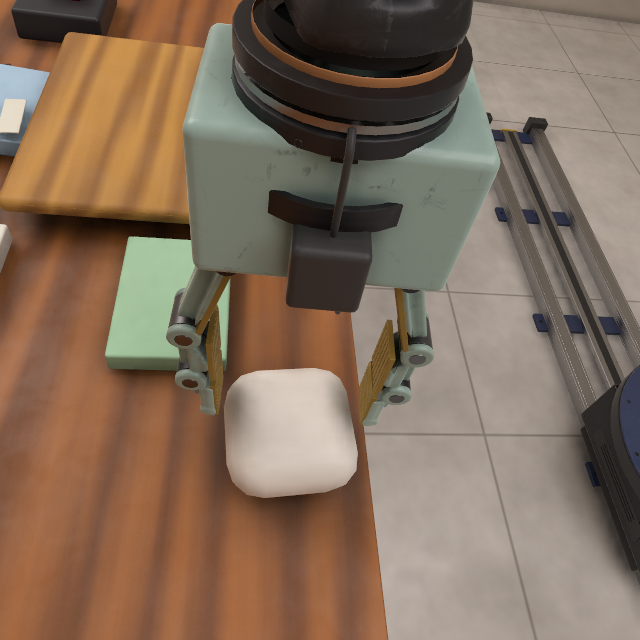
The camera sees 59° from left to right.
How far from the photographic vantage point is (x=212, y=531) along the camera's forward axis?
0.41 metres

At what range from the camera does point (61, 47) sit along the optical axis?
68.5 cm

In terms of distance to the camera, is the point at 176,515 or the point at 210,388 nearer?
the point at 210,388

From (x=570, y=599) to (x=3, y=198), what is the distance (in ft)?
4.07

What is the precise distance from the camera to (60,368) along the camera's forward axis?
1.553 ft

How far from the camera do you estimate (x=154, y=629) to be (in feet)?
1.22

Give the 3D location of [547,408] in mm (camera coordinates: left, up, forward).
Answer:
(-582, -226, 1434)

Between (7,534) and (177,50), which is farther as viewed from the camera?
(177,50)

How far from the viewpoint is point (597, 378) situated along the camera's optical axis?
1.52 metres

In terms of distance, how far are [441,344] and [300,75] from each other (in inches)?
53.99

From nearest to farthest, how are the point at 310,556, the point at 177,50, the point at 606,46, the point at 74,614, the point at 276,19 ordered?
the point at 276,19 → the point at 74,614 → the point at 310,556 → the point at 177,50 → the point at 606,46

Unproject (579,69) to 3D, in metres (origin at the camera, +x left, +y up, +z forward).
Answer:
(-1.198, 1.157, 2.588)

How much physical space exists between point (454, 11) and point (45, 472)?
1.338ft

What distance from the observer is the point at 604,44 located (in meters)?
2.79

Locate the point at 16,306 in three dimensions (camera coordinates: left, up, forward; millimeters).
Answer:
(272, 12, 503)

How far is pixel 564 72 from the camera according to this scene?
2.55 m

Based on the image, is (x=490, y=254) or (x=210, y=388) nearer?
(x=210, y=388)

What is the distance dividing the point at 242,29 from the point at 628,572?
1388 mm

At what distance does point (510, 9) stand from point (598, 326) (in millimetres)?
2062

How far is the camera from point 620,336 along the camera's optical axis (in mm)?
1615

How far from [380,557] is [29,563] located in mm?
893

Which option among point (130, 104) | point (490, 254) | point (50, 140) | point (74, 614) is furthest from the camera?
point (490, 254)

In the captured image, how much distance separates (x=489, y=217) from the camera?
1854 mm
